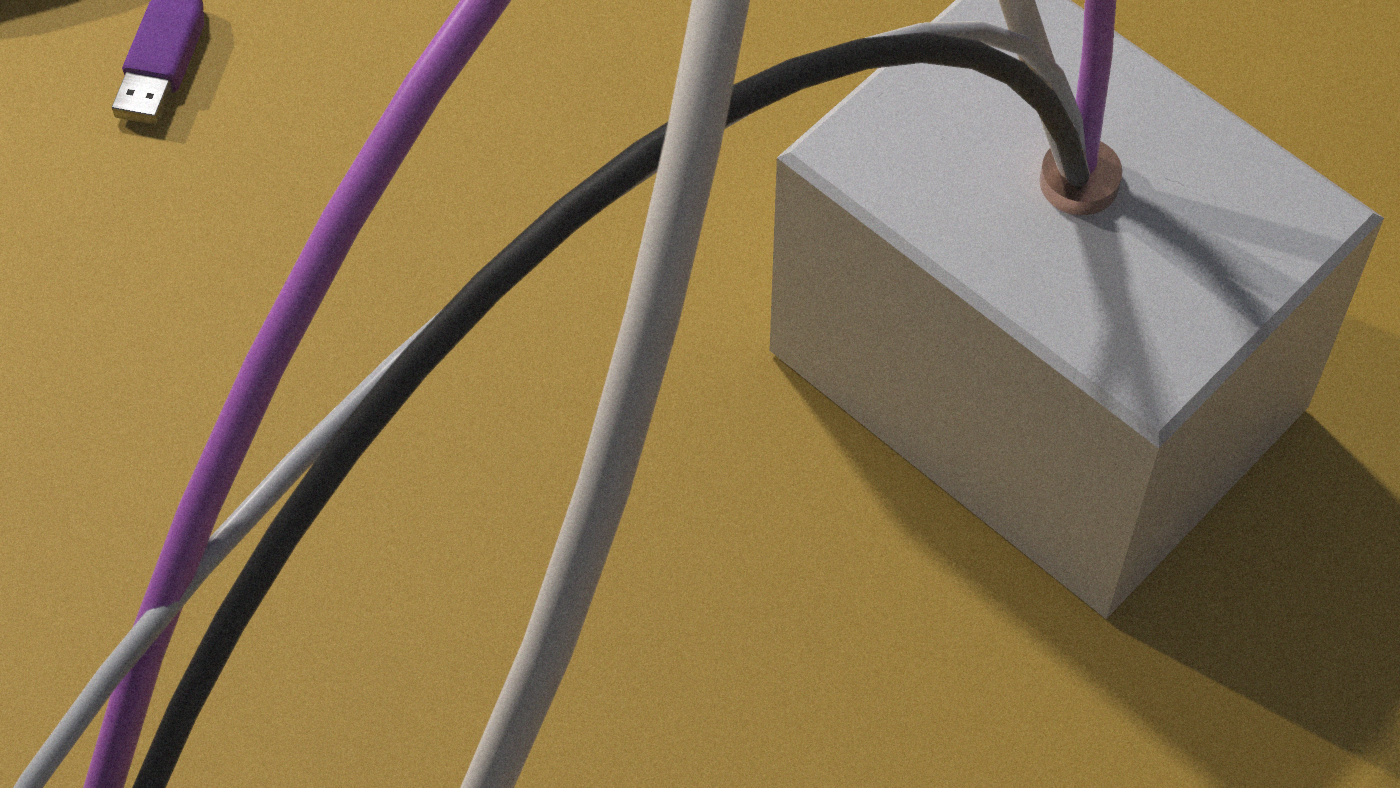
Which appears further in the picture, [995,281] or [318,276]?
[995,281]

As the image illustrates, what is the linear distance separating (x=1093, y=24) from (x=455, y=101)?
0.678 ft

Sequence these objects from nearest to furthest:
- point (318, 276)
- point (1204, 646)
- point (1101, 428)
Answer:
point (318, 276) → point (1101, 428) → point (1204, 646)

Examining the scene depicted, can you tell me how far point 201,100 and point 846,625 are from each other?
22.3cm

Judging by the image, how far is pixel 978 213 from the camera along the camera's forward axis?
554 mm

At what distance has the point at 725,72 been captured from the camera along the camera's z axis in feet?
1.008

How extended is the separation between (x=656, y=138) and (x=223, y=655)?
0.102 meters

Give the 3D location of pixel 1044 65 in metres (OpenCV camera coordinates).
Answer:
(0.069, -0.066, 0.516)

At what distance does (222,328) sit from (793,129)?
155 millimetres

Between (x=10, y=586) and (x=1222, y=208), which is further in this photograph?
(x=10, y=586)

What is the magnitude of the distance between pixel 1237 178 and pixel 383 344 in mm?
213

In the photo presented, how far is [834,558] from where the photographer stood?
1.994ft

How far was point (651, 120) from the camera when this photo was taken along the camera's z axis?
2.204 ft

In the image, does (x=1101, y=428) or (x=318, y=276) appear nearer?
(x=318, y=276)

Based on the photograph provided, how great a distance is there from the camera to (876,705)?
58.9cm

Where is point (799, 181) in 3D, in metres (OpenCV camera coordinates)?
(0.022, -0.046, 0.564)

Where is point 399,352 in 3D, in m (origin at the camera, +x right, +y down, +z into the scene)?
(-0.048, -0.007, 0.414)

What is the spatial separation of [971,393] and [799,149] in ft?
0.217

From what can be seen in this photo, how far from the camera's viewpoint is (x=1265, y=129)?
2.197 ft

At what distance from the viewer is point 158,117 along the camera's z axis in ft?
2.191

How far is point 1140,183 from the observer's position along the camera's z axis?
0.558 m

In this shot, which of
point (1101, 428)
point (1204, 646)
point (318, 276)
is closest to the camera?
point (318, 276)

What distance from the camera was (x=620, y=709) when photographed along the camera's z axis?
0.589 meters
